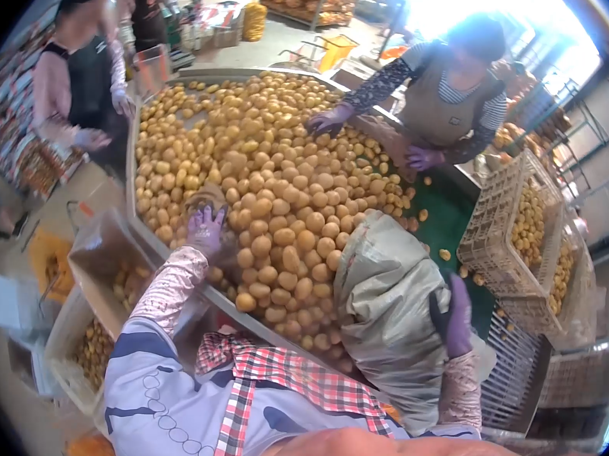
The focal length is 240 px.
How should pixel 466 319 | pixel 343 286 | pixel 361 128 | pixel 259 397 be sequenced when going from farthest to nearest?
pixel 361 128 → pixel 343 286 → pixel 466 319 → pixel 259 397

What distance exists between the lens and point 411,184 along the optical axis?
2.793ft

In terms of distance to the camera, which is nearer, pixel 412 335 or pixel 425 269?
pixel 412 335

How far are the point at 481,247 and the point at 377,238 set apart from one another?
457mm

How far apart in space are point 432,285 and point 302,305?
0.32 meters

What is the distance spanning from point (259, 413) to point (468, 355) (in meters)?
0.35

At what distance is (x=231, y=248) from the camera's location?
1.809ft

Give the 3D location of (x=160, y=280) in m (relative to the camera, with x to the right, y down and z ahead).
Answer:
(-0.257, 0.091, 0.358)

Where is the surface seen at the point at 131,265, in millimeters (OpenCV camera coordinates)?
(-676, 141, 735)

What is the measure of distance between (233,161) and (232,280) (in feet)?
1.17

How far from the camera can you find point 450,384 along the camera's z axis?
29.5 centimetres

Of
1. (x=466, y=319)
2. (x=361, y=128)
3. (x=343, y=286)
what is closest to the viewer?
(x=466, y=319)

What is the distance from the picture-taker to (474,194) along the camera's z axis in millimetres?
966

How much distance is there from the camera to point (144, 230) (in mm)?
529

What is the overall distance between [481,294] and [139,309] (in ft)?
3.52

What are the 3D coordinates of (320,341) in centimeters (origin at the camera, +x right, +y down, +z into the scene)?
(3.7, 27.7, 52.9)

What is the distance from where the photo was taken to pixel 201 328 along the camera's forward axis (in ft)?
3.78

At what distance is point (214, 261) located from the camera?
1.802ft

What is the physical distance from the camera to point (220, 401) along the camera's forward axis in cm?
18.1

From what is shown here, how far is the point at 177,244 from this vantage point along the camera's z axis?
0.57 m

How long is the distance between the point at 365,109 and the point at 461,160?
453mm

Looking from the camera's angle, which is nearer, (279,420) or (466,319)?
(279,420)
